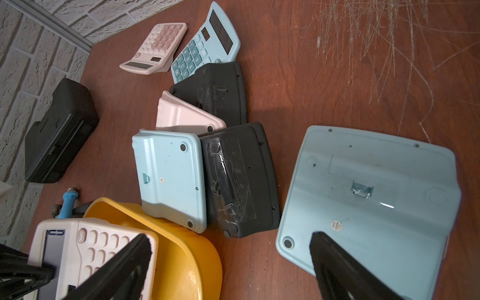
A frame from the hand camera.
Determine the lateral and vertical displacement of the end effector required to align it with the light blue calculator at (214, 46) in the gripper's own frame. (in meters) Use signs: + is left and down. +0.032, -0.103
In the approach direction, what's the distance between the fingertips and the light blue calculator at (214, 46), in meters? 0.262
